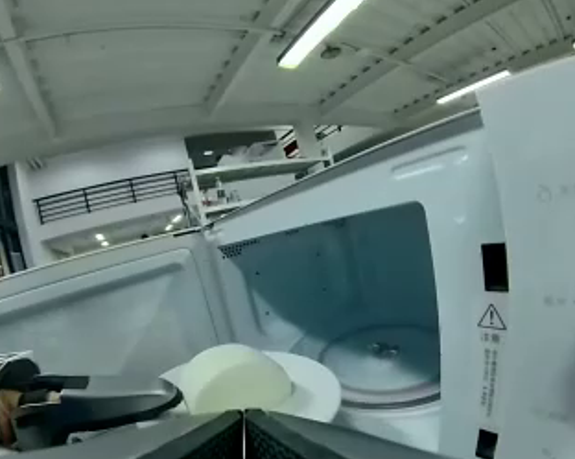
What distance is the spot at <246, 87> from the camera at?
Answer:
Close to 128.8 inches.
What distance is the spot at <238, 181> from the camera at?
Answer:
Close to 133.7 inches.
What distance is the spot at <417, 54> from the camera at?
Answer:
Close to 121.6 inches.
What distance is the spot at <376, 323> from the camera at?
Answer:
Close to 17.1 inches.
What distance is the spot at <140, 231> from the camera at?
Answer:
Close to 159.4 inches.
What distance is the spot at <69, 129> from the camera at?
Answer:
Close to 101.1 inches.
